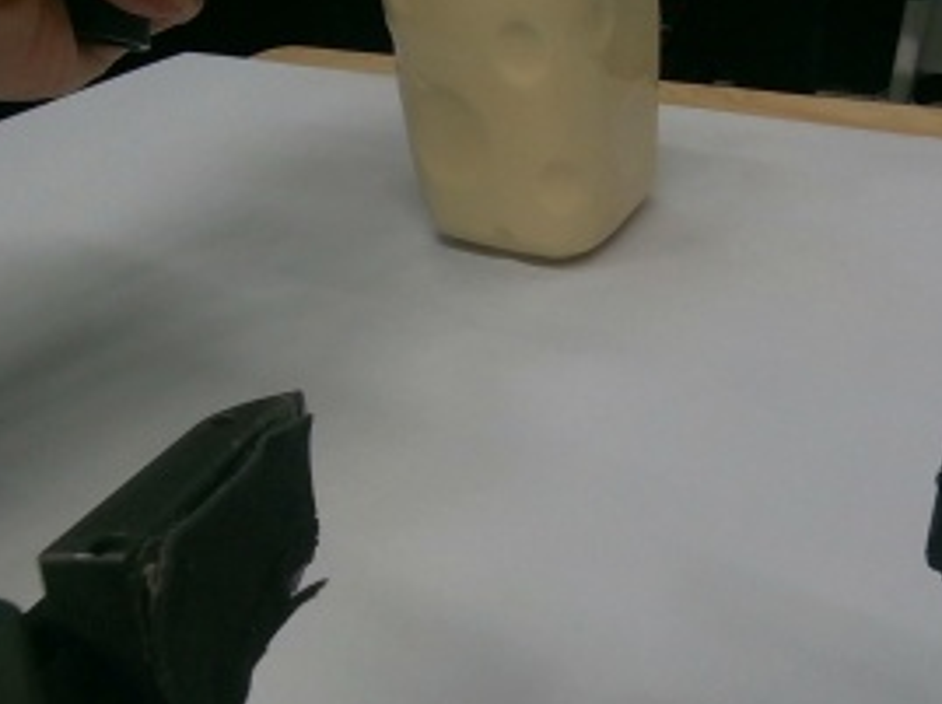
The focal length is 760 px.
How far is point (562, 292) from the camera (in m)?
0.287
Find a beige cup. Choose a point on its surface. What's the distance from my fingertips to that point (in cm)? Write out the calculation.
Where the fingertips would meet: at (605, 439), depth ~ 11.2 cm
Beige cup: at (527, 50), depth ~ 24.5 cm
Ahead = object depth - fingertip depth = 24.5 - 11.2 = 13.3 cm
Right of the fingertips ~ -1.5 cm
Down from the fingertips ~ -11.8 cm
Distance = sqrt(ahead**2 + right**2 + down**2) = sqrt(13.3**2 + (-1.5)**2 + (-11.8)**2) = 17.8 cm
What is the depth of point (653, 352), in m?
0.253
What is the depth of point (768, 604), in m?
0.175
